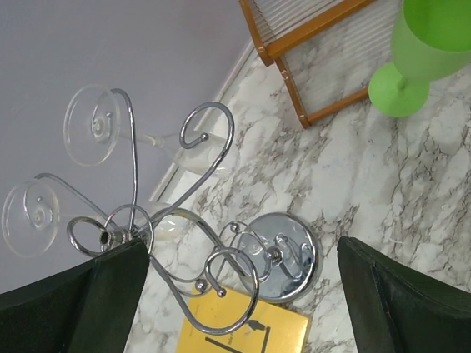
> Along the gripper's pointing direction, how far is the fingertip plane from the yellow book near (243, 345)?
7.9 cm forward.
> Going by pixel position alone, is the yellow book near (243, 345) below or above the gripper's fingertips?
Below.
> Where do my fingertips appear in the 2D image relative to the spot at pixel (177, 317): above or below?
Above.
